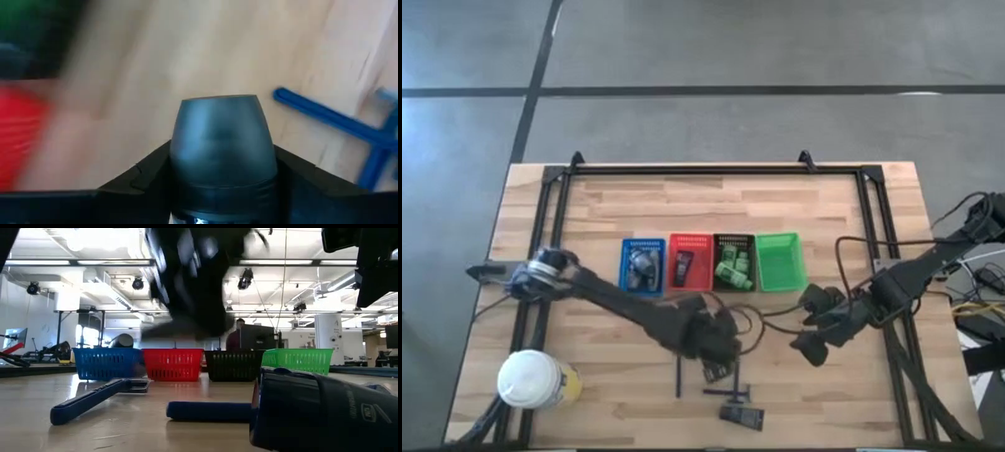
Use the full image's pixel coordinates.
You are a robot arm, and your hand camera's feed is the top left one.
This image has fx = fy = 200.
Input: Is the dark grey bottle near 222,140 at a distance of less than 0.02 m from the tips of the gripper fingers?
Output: no
